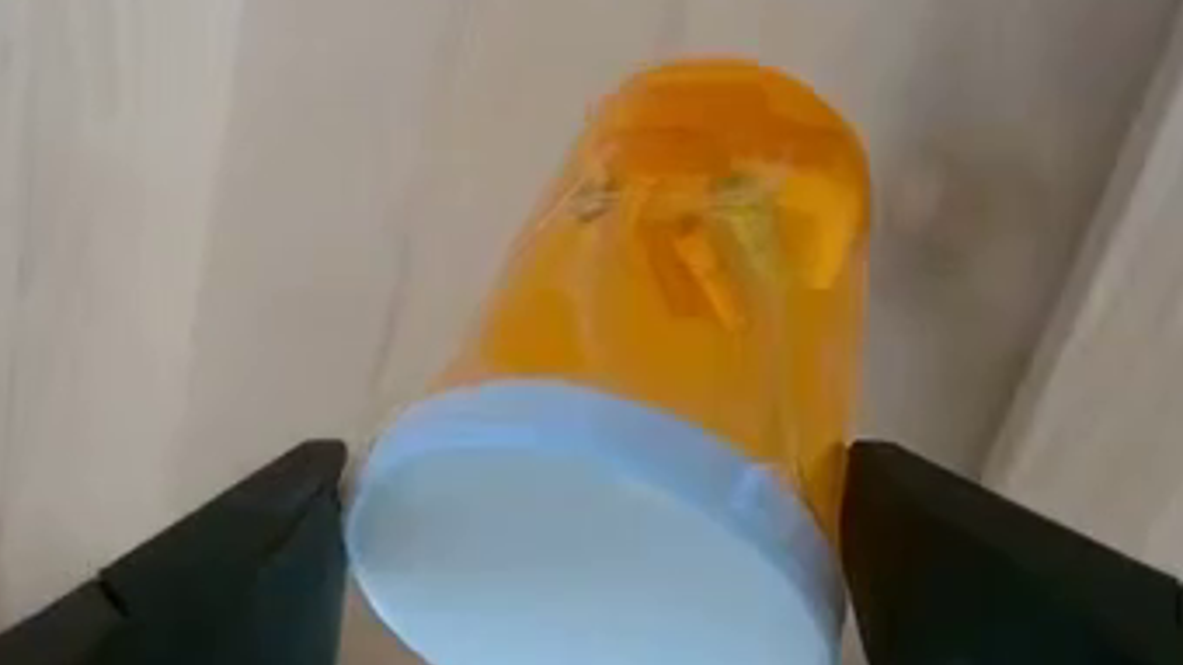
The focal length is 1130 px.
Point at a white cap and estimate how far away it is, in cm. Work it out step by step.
Pixel: (593, 562)
Edge pixels: (360, 487), (836, 646)
Apparent span = sqrt((836 - 360)**2 + (646 - 487)**2) = 502 px
Actual span ~ 4.1 cm
Distance = focal length * actual span / apparent span = 1130 * 4.1 / 502 = 9.2 cm
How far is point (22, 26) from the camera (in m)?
0.262
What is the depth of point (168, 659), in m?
0.066
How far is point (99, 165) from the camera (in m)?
0.270
